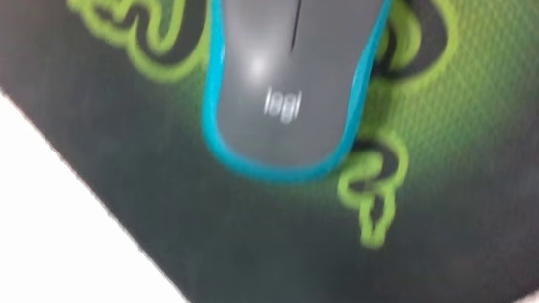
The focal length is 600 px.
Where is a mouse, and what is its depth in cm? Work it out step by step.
Position in the image: (297, 67)
Edge pixels: (207, 68), (368, 80)
Size in pixels = sqrt((368 - 207)^2 + (80 - 68)^2) = 161 px
True size: about 5.3 cm
Distance = focal length * true size / size in pixels = 600 * 5.3 / 161 = 19.8 cm
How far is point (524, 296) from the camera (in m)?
0.244
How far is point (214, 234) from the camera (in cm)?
24.6
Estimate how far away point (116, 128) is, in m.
0.236
